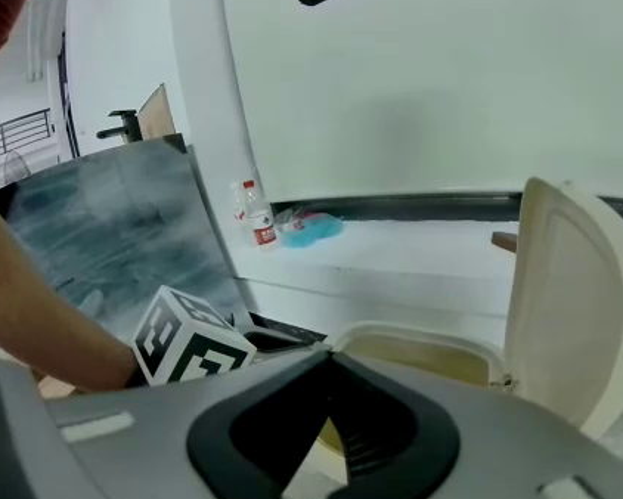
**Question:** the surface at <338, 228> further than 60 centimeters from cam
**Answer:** yes

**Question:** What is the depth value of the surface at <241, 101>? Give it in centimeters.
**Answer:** I'd say 68.2 centimeters.

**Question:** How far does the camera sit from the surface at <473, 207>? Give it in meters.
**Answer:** Approximately 0.548 meters.

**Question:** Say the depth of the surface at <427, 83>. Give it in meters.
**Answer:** Roughly 0.402 meters from the viewpoint.

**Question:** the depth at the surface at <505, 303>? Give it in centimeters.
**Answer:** It's roughly 35.2 centimeters from the lens.

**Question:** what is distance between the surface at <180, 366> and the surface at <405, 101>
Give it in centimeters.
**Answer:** Somewhere around 62.9 centimeters.

